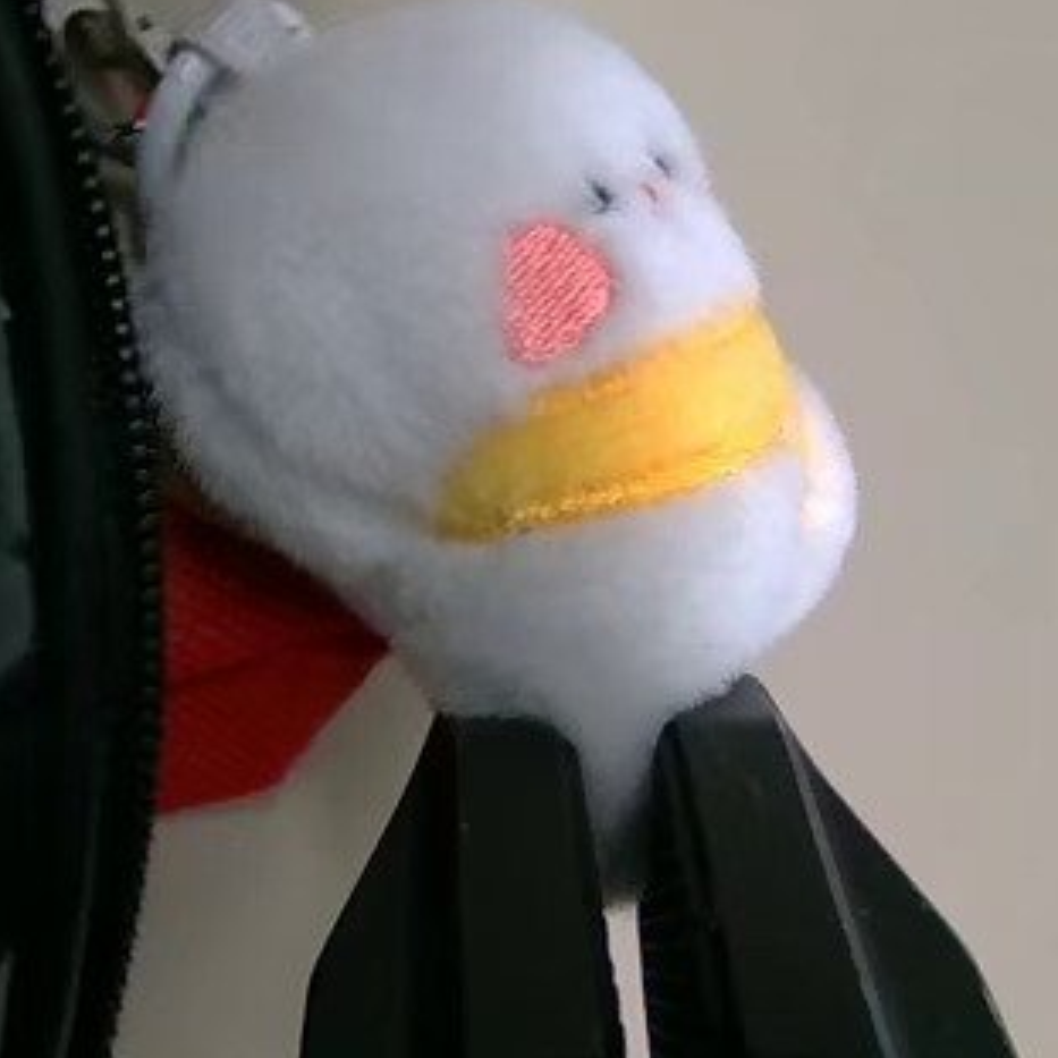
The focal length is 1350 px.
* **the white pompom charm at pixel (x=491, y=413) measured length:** 0.055 metres
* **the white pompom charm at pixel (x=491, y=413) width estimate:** 0.037 metres
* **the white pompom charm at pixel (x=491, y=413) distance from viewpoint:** 0.081 metres
